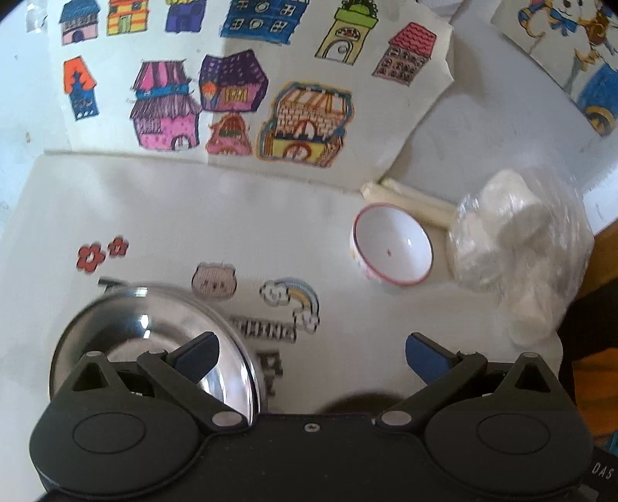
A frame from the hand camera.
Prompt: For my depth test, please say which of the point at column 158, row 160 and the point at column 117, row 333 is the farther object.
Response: The farther one is the point at column 158, row 160.

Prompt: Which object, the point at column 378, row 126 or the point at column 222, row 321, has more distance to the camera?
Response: the point at column 378, row 126

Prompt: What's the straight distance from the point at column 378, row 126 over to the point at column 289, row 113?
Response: 8.7 centimetres

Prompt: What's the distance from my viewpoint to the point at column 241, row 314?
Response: The camera is 23.4 centimetres from the point at column 241, row 314.

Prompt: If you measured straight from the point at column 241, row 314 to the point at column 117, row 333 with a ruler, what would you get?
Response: It comes to 10.6 centimetres.

